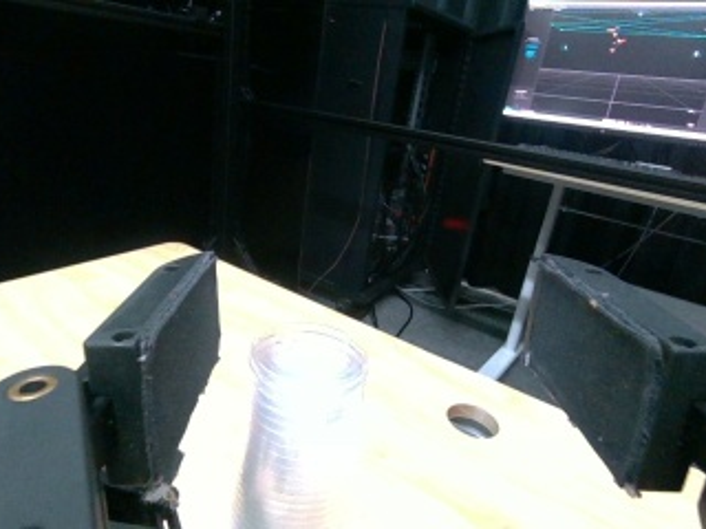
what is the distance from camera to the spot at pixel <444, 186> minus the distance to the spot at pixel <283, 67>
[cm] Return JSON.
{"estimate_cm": 47.8}

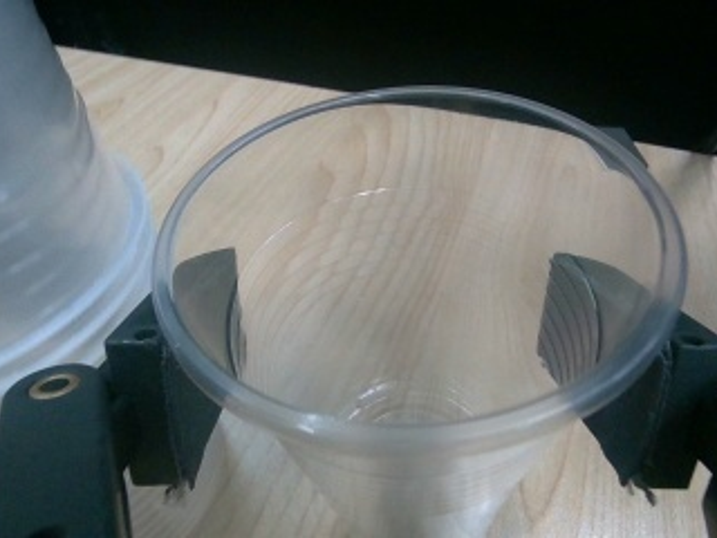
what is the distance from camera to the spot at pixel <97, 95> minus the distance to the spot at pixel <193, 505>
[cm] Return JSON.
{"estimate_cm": 19.1}

